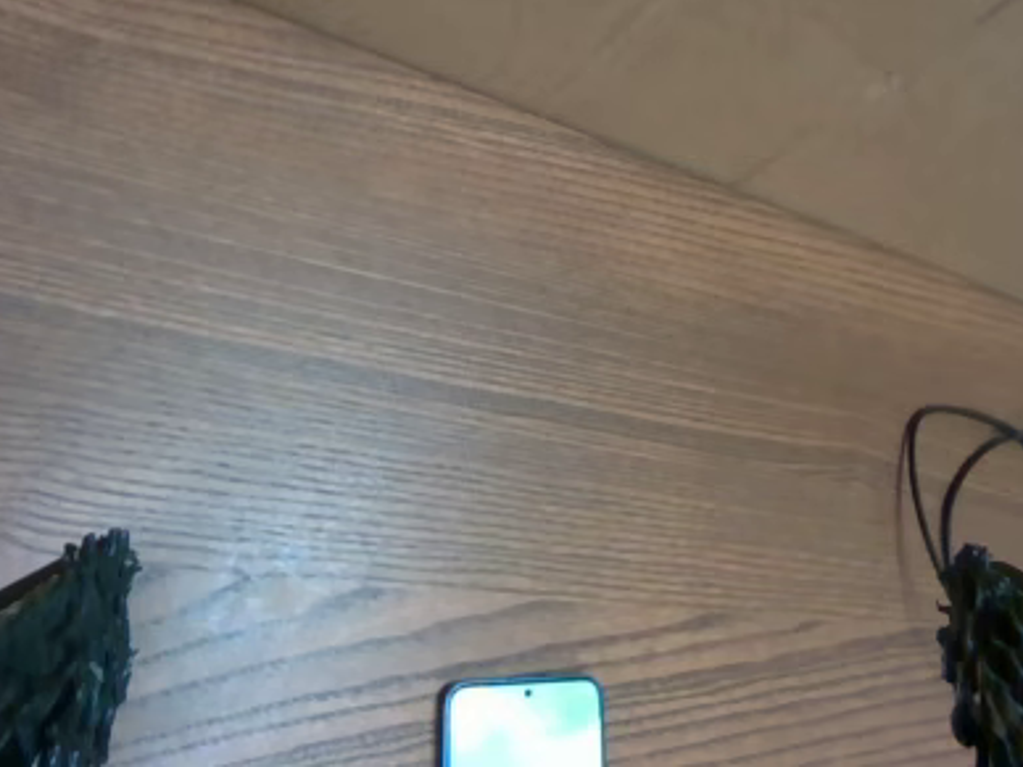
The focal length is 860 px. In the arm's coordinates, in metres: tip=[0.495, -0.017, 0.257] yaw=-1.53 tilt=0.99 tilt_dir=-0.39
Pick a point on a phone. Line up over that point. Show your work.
Phone: pixel (520, 723)
Going straight down, the gripper lands at: (146, 639)
Error right in the image: about 0.147 m
Error up in the image: about -0.029 m
Image right, in the arm's axes = (cos(yaw), sin(yaw)) = (cos(-1.53), sin(-1.53)) = (0.041, -0.999)
Image up, in the arm's axes = (-sin(yaw), cos(yaw)) = (0.999, 0.041)
Move = error right * image right + error up * image up = 0.147 * (0.041, -0.999) + (-0.029) * (0.999, 0.041) = (-0.023, -0.148) m
New position = tip + move = (0.495, -0.017) + (-0.023, -0.148) = (0.472, -0.165) m
Distance to move = sqrt((-0.023)^2 + (-0.148)^2) = 0.150 m
Already lined up (within 0.02 m)? 0.150 >= 0.02, so no
